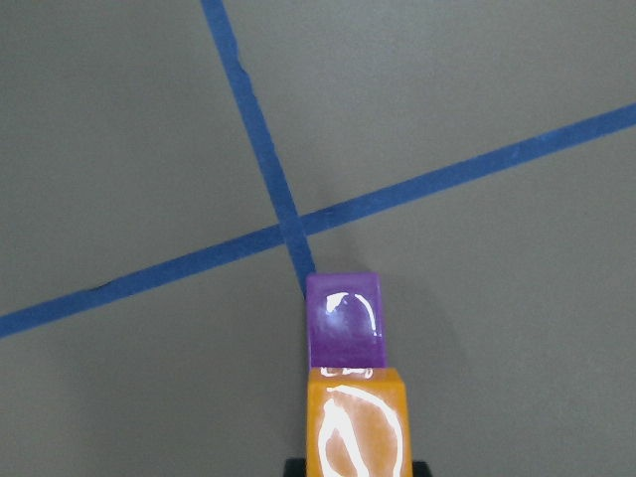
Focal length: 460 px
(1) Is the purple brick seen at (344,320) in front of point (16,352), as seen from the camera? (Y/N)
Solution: Y
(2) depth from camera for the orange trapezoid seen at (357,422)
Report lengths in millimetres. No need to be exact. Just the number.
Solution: 143
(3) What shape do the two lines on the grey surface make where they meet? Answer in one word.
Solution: Cross
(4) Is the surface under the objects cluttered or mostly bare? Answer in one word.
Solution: Bare
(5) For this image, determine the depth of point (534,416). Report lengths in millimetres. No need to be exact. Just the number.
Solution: 213
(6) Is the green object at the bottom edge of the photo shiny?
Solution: The object at the bottom edge is shiny, but it is orange rather than green.
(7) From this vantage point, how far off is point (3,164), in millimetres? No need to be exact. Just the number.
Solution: 223
